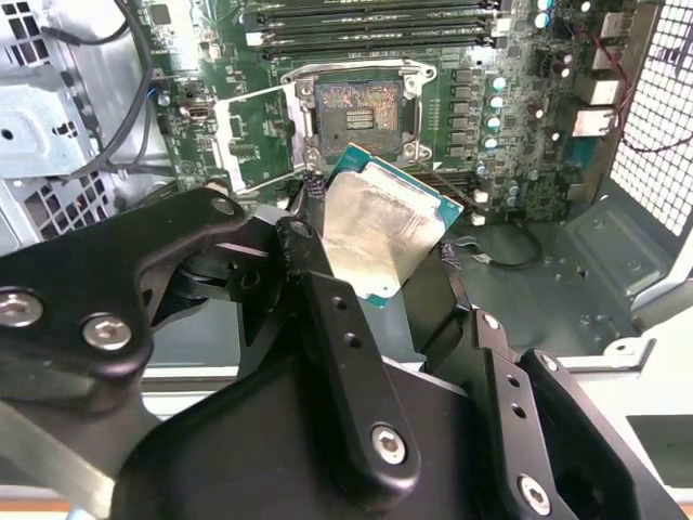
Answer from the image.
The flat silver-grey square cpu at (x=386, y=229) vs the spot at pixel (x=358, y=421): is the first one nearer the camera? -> no
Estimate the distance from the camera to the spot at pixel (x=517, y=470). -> about 69 mm
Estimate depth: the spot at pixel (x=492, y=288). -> about 290 mm
